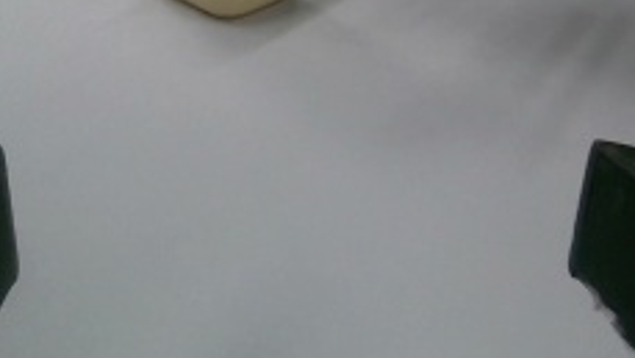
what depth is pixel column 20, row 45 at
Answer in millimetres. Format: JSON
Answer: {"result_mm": 317}
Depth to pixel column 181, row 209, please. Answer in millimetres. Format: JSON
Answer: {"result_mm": 243}
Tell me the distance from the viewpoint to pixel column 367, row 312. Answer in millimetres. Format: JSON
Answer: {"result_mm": 221}
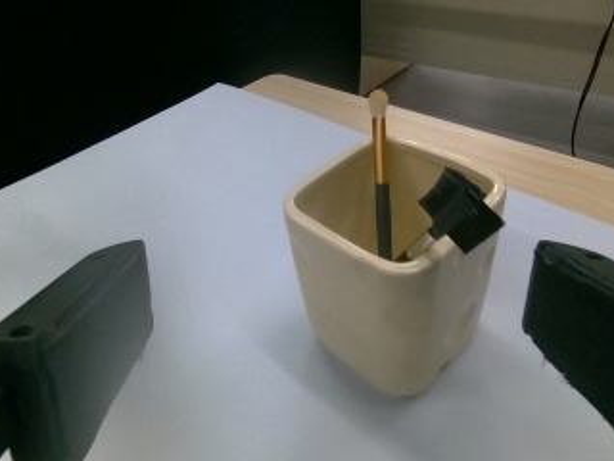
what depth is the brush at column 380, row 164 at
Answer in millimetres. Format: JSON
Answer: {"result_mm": 223}
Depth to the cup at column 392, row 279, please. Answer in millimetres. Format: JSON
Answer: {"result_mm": 161}
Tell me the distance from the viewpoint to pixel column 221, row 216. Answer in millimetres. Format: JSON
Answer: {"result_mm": 378}
